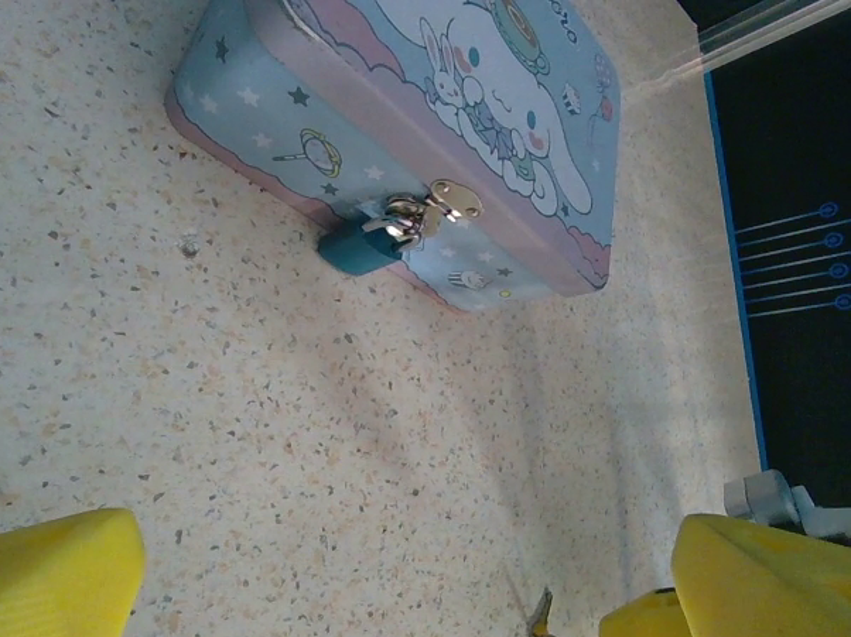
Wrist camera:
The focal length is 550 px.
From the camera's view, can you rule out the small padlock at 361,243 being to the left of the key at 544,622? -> No.
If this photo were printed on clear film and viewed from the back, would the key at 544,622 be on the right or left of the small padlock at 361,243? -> Left.
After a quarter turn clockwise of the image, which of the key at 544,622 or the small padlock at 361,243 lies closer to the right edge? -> The small padlock.
